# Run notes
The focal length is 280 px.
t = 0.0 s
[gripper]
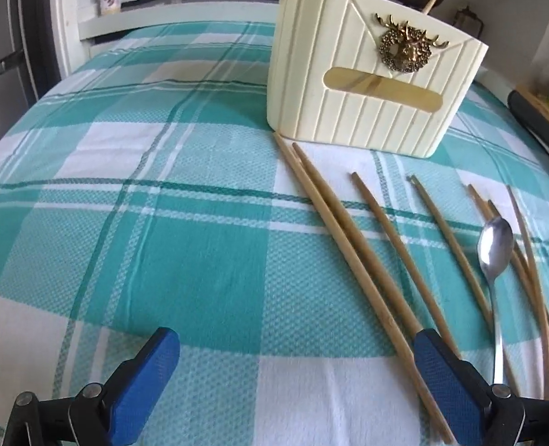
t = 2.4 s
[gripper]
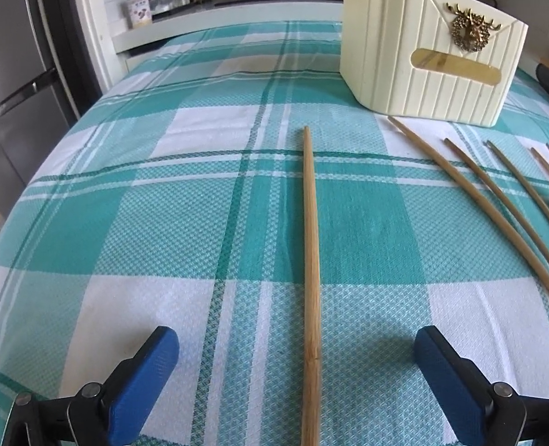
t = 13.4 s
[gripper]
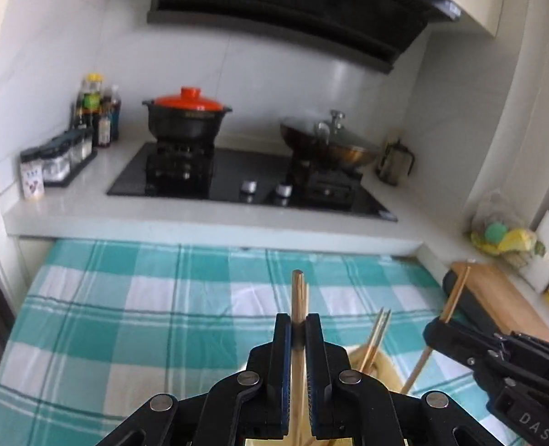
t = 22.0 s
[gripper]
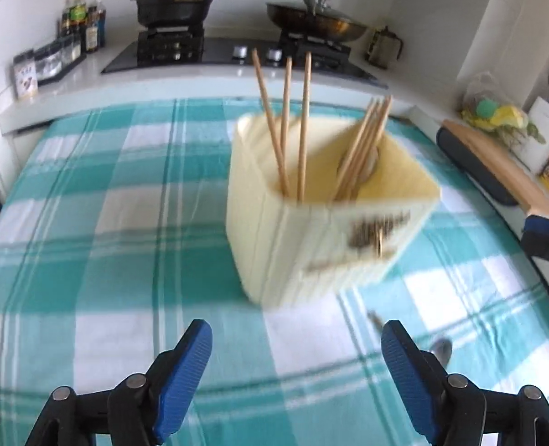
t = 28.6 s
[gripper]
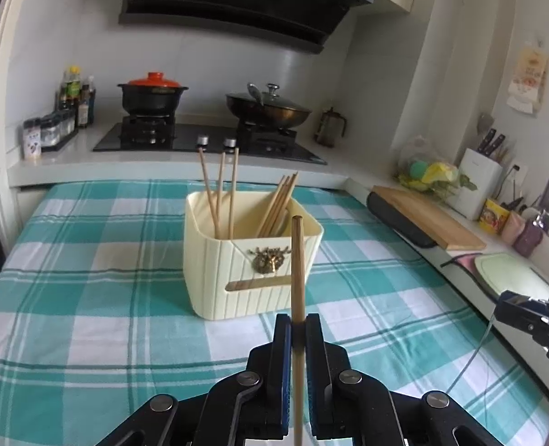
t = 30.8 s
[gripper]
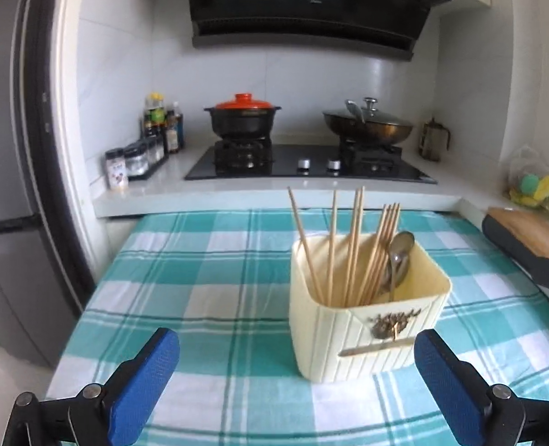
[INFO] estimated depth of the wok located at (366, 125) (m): 0.77
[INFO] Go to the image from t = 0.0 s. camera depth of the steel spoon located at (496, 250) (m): 0.15
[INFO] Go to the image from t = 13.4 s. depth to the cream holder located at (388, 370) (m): 0.24
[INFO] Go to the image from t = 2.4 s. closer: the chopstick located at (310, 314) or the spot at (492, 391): spot at (492, 391)
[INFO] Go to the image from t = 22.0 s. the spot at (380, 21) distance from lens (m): 0.94
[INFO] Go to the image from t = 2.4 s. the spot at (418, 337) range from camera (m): 0.09
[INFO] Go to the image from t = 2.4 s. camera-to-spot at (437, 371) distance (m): 0.08
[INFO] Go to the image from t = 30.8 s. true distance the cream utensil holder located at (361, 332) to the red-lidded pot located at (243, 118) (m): 0.73
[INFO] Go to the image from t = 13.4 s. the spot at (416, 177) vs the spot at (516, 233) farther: spot at (416, 177)
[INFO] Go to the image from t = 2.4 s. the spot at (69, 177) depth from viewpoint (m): 0.20
